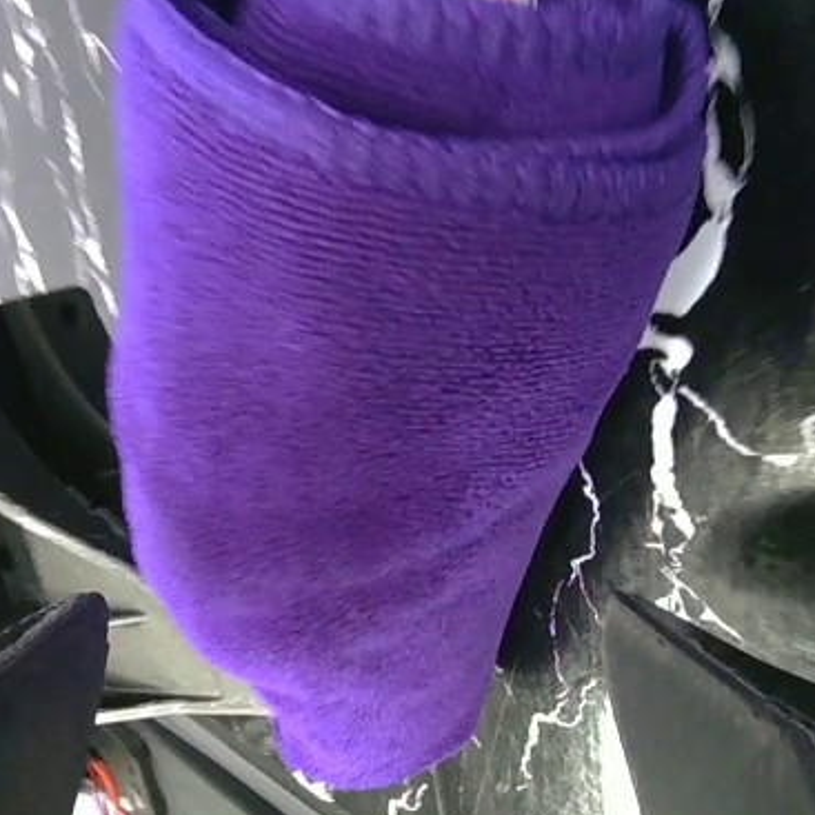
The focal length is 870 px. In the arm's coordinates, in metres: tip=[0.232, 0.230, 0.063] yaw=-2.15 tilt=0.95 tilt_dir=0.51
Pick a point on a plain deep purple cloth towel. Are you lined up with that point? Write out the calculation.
Plain deep purple cloth towel: at (409, 196)
Going straight down, the gripper lands at: (554, 516)
Error right in the picture ≈ 0.024 m (measured parallel to the ground, though from here the point appears left of the landing spot)
Error up in the picture ≈ 0.072 m
Picture right, in the arm's axes = (cos(yaw), sin(yaw)) = (cos(-2.15), sin(-2.15)) = (-0.547, -0.837)
Picture up, in the arm's axes = (-sin(yaw), cos(yaw)) = (0.837, -0.547)
Move = error right * picture right + error up * picture up = 0.024 * (-0.547, -0.837) + 0.072 * (0.837, -0.547) = (0.047, -0.059) m
New position = tip + move = (0.232, 0.230) + (0.047, -0.059) = (0.279, 0.171) m
Distance to move = sqrt(0.047^2 + (-0.059)^2) = 0.075 m
Lined up (within 0.02 m)? 0.075 >= 0.02, so no
